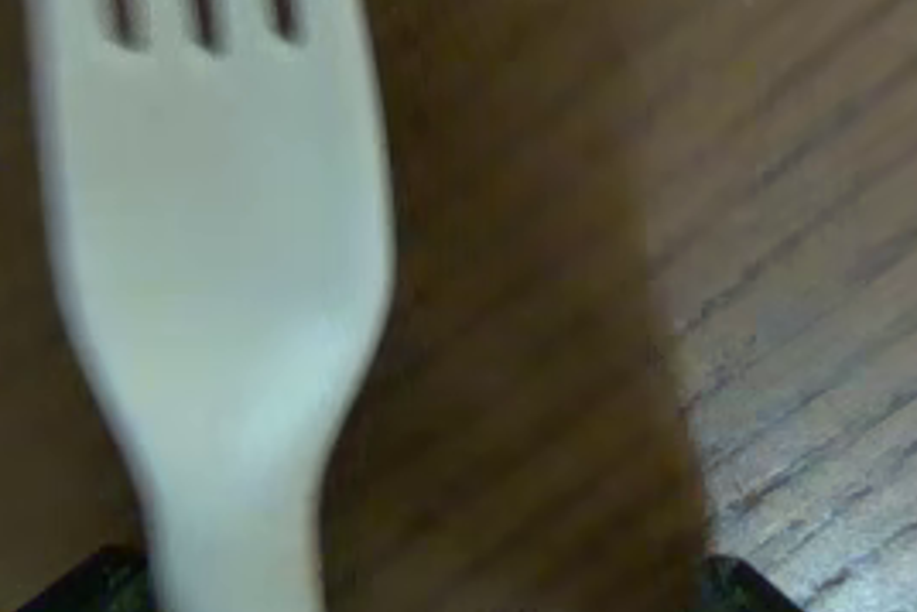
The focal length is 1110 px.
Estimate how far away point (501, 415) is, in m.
0.096
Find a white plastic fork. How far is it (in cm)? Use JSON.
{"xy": [210, 138], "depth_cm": 8.4}
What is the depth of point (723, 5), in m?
0.088
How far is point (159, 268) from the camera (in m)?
0.084
